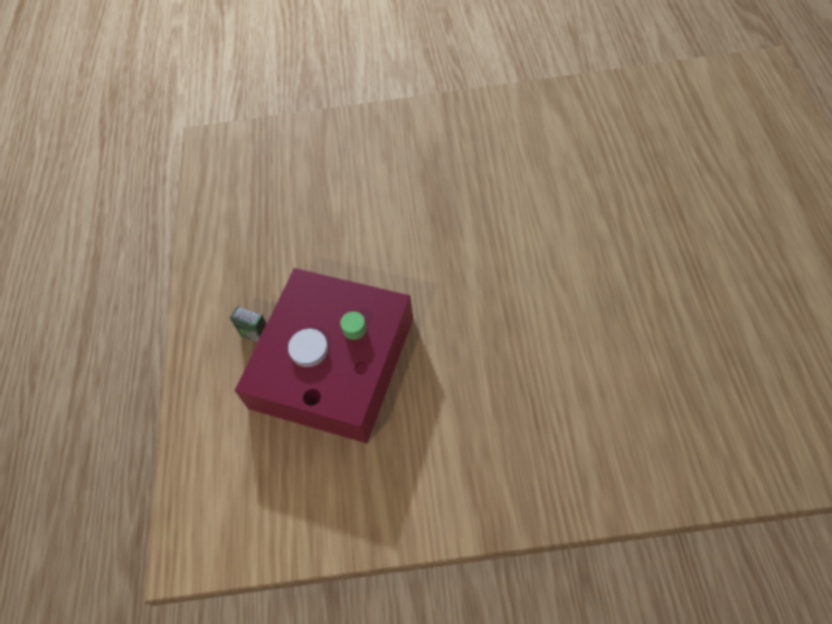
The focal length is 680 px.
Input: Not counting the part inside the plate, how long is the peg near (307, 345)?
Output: Approximately 0.4 inches
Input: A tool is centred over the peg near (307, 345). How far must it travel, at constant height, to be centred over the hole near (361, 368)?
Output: Approximately 2.8 inches
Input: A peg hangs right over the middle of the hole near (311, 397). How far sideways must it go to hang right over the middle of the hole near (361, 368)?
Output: Approximately 2.7 inches
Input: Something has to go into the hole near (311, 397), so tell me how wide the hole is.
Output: Approximately 0.9 inches
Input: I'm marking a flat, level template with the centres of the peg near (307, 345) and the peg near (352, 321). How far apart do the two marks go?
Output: Approximately 2.4 inches
